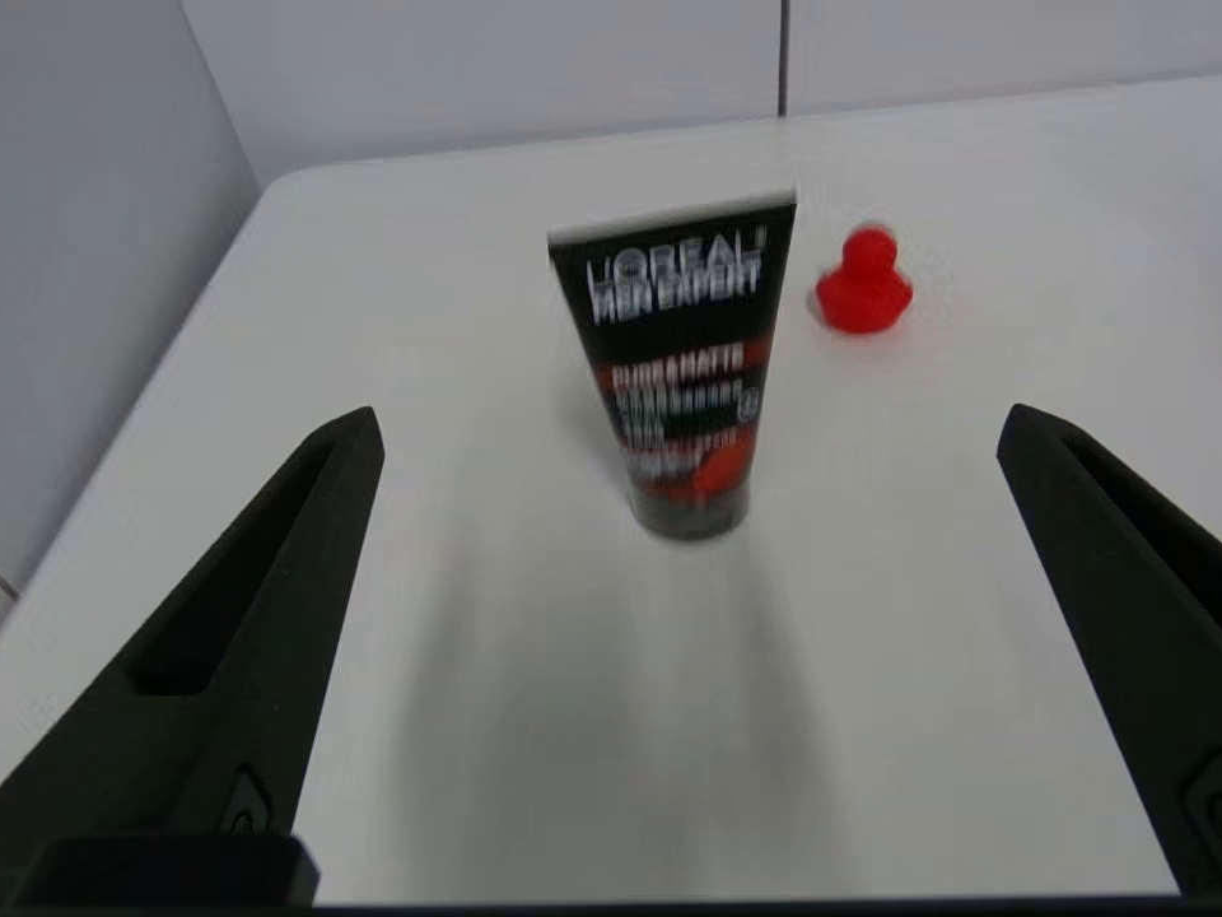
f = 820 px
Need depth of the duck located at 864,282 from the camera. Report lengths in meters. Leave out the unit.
0.395
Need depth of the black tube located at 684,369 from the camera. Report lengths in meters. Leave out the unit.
0.272
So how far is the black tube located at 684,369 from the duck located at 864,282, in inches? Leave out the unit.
6.5
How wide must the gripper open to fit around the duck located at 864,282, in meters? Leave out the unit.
0.041
